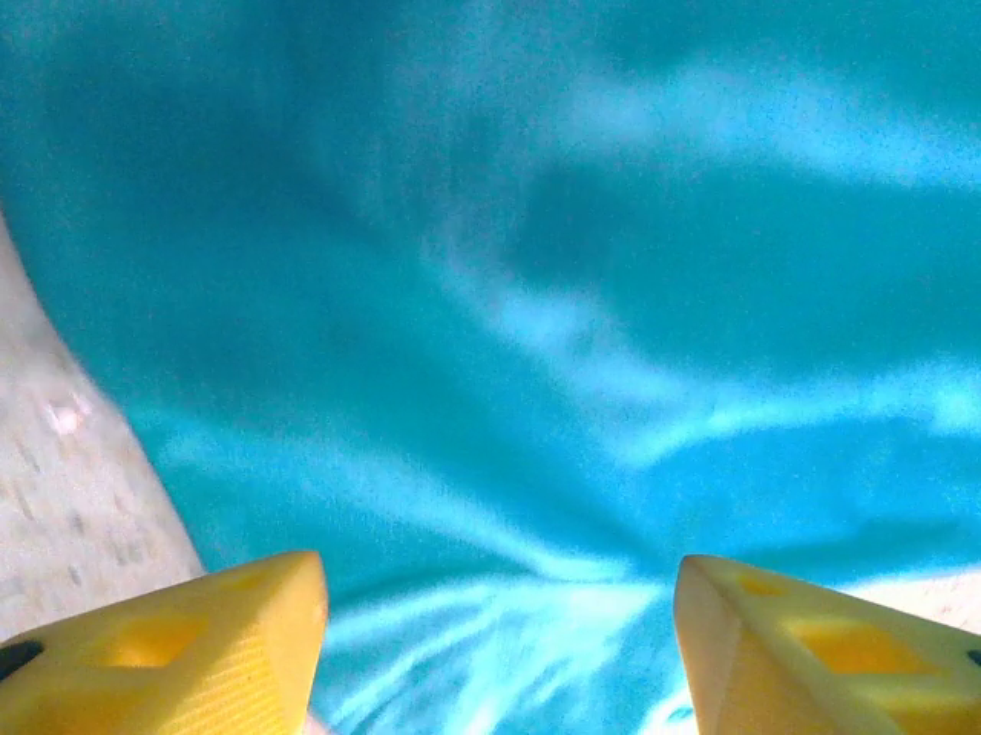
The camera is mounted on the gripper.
Query: The teal cloth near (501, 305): offset from the fingertips, in the hand frame?
Result: 0.000 metres to the right; 0.024 metres up; 0.058 metres forward
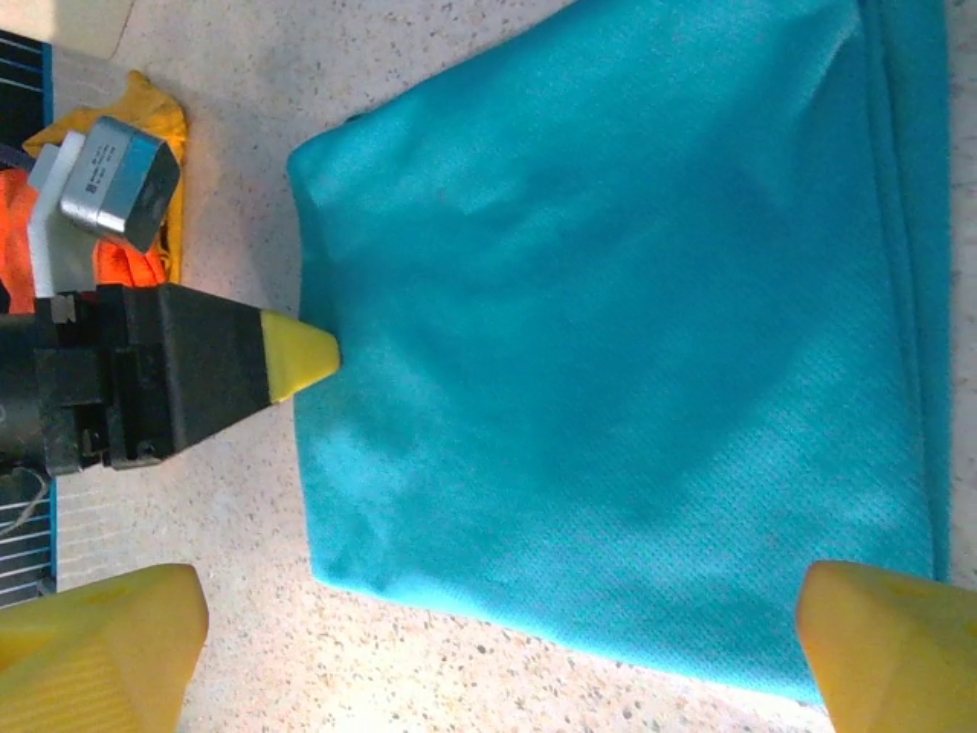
Query: The teal cloth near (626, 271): offset from the fingertips, in the hand frame?
Result: 0.037 metres to the right; 0.022 metres up; 0.100 metres forward
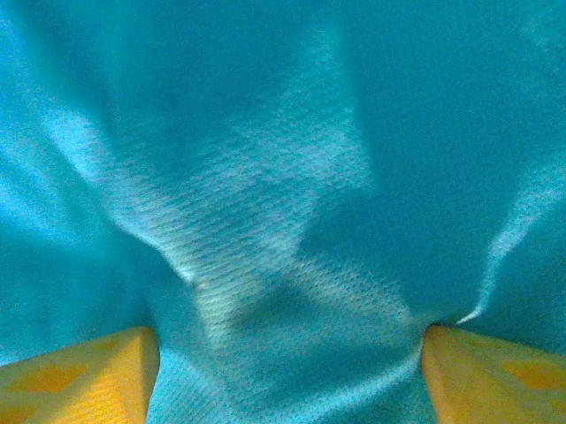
Query: The teal cloth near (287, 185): offset from the fingertips, in the hand frame?
Result: 0.001 metres to the left; 0.043 metres up; 0.008 metres forward
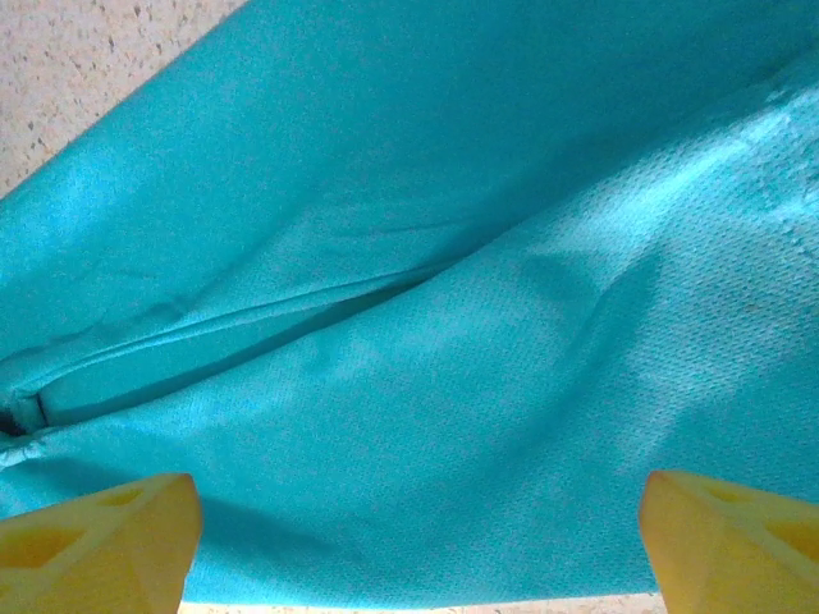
Query: The teal cloth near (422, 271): offset from the fingertips, in the hand frame?
Result: 0.002 metres to the right; 0.014 metres up; 0.079 metres forward
